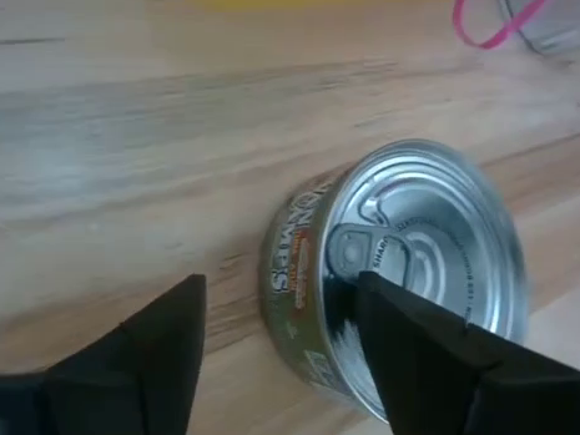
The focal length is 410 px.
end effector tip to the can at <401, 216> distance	39 millimetres
